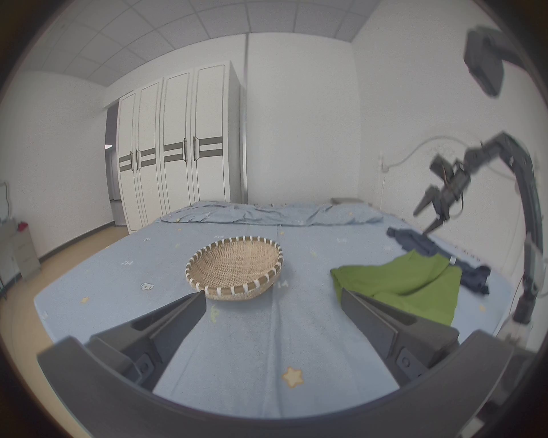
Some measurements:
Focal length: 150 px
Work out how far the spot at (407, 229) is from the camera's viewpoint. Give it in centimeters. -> Maybe 77.1 centimeters.
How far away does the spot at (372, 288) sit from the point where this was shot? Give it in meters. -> The spot at (372, 288) sits about 0.300 meters away.
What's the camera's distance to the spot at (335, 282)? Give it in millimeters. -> Its depth is about 387 millimeters.
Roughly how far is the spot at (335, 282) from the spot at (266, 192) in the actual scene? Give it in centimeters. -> Roughly 164.4 centimeters in a straight line.
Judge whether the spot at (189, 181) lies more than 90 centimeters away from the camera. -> Yes.
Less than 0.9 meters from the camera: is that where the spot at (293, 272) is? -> Yes.
